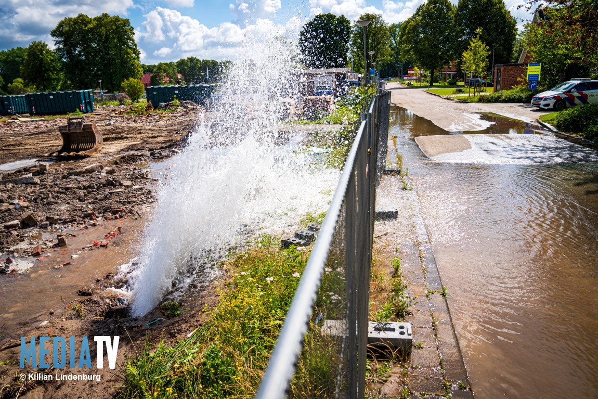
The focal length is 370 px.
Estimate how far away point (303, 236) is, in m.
5.72
